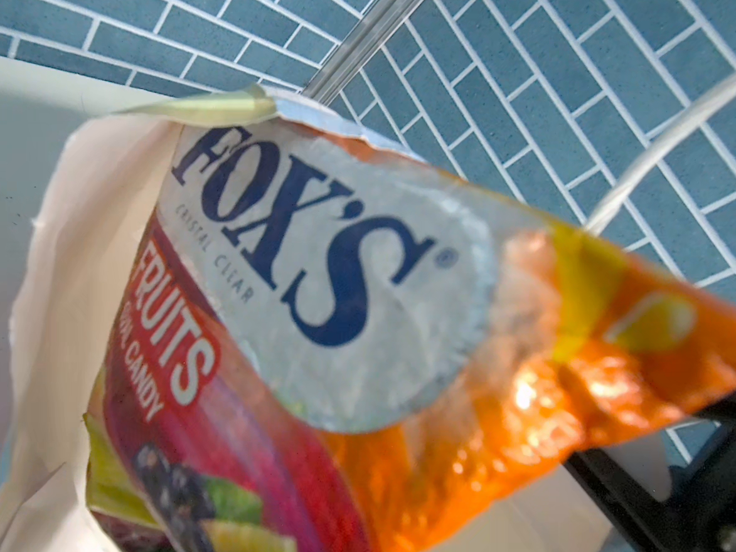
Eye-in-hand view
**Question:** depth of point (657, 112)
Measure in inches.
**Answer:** Maybe 21.5 inches.

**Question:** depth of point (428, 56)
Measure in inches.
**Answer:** Maybe 25.2 inches.

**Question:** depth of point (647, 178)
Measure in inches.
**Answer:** Maybe 21.9 inches.

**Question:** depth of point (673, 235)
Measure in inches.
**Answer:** Maybe 21.7 inches.

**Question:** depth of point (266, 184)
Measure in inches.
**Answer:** Maybe 3.0 inches.

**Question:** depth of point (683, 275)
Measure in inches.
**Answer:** Maybe 21.7 inches.

